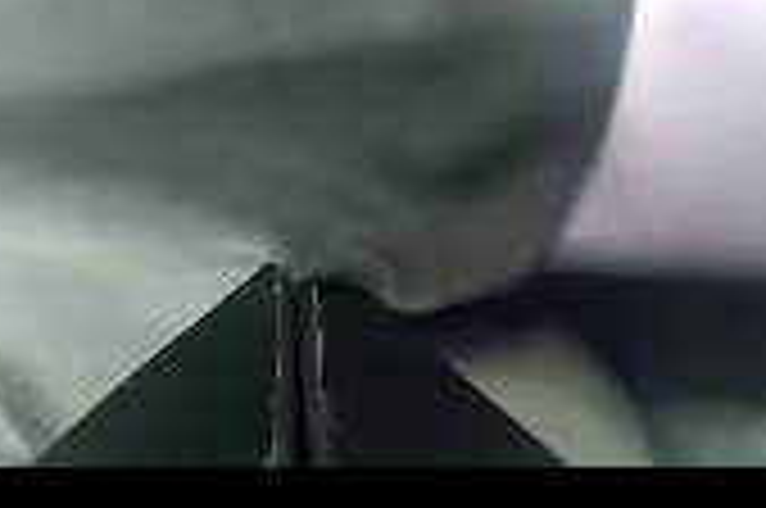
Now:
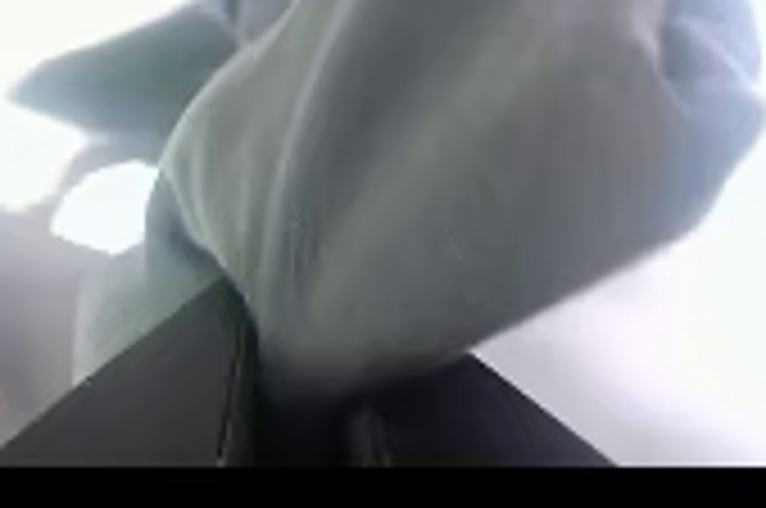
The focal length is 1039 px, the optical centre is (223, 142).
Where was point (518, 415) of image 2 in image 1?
on the gripper
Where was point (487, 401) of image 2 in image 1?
on the gripper
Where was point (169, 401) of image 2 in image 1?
on the gripper
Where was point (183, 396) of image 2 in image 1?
on the gripper
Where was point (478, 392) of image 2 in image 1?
on the gripper
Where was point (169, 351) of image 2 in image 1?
on the gripper
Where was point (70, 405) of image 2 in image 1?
on the gripper
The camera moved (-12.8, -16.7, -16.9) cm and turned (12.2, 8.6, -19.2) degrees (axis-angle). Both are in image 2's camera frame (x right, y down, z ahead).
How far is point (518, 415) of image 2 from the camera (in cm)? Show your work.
Same point in image 1: it moves with the camera, so can't triangulate
Estimated depth ≈ 11.2 cm
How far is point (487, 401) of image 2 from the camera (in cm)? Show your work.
Same point in image 1: it moves with the camera, so can't triangulate
Estimated depth ≈ 11.3 cm
